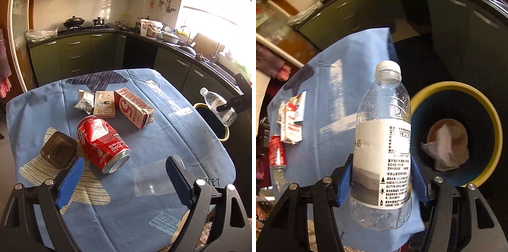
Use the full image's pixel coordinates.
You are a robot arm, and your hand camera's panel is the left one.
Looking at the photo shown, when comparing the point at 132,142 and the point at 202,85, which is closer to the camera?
the point at 132,142

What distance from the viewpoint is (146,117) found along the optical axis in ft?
0.890

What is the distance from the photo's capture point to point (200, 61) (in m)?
0.701

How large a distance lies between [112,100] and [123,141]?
0.542 ft

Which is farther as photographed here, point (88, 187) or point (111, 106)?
point (111, 106)

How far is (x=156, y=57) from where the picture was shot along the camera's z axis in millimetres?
1021

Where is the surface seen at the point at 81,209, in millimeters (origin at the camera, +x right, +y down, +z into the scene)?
(-81, 153, 167)

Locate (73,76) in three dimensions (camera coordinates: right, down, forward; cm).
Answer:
(-82.1, -77.5, 162.5)

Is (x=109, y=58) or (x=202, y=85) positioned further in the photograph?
(x=109, y=58)

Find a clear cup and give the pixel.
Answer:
(153, 180)

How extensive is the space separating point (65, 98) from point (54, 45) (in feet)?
4.667

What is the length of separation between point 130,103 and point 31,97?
348 millimetres

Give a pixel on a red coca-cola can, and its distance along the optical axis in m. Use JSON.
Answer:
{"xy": [102, 142], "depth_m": 0.200}

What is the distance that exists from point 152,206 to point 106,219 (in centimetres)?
9.1

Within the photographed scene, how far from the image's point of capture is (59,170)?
209 millimetres

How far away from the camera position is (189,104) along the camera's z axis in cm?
41.1

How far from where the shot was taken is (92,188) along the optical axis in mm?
197

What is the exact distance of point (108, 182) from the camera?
21.1 cm

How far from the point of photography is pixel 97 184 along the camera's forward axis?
0.205 metres
